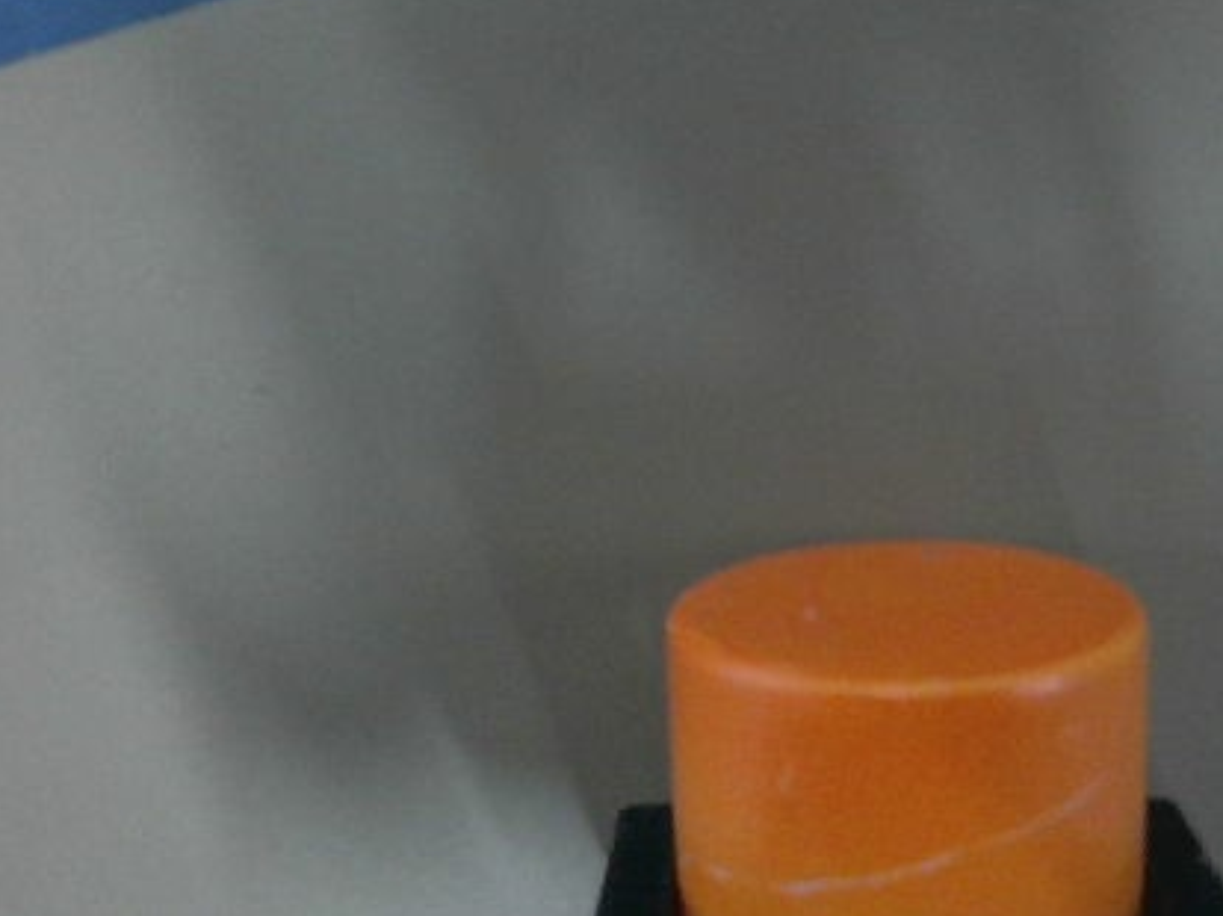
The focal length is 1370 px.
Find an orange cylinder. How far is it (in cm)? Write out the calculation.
Position in the image: (908, 722)
Edge pixels: (677, 817), (1141, 817)
Size in the image = 1141 - 677 = 464 px
Real size ~ 4.3 cm
Distance from the camera = focal length * real size / size in the image = 1370 * 4.3 / 464 = 12.7 cm
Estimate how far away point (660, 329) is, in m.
0.153
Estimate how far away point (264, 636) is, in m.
0.157
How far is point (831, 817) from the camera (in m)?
0.117
